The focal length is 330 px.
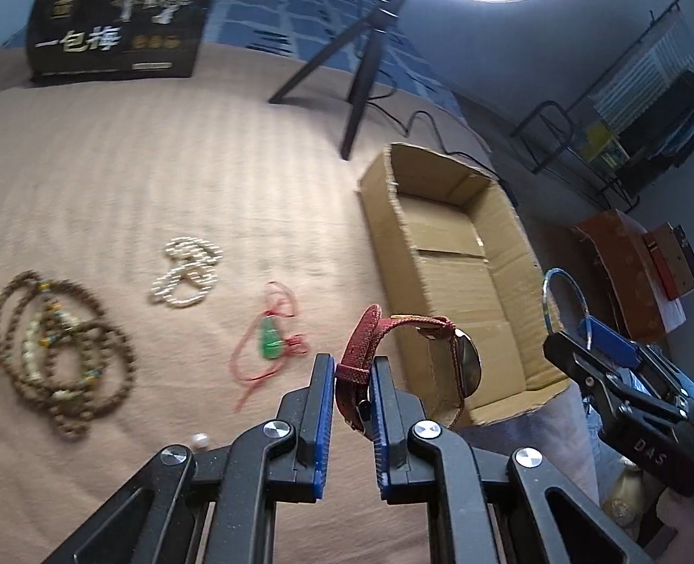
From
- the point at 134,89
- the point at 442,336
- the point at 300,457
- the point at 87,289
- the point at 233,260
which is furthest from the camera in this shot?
the point at 134,89

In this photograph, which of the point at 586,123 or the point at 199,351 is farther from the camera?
the point at 586,123

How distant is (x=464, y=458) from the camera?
0.212 ft

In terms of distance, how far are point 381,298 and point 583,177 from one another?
2.834m

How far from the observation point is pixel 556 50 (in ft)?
4.330

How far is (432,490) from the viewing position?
63 mm

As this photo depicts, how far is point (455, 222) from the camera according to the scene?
380mm

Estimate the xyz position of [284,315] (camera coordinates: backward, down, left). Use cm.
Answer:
(-24.3, 2.4, 4.6)

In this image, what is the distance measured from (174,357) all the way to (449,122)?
1.930 ft

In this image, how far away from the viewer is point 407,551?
0.189 m

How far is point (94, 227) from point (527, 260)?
1.359 ft

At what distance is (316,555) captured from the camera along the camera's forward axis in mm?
166

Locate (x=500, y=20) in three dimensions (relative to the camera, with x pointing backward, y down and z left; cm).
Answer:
(-121.4, -138.0, -81.0)

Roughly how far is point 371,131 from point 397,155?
13.0 centimetres

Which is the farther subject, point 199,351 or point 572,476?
point 572,476

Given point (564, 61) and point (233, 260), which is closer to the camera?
point (233, 260)

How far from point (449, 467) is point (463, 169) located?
0.349 meters

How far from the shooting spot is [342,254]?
0.292 metres

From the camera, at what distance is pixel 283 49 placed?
18.35 inches

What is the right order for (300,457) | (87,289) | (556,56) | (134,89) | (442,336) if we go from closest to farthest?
(300,457)
(442,336)
(87,289)
(134,89)
(556,56)

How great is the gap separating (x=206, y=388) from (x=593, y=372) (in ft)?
0.752

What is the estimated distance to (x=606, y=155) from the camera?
5.061 feet

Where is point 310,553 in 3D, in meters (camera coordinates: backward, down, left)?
(-0.166, 0.181, 0.024)
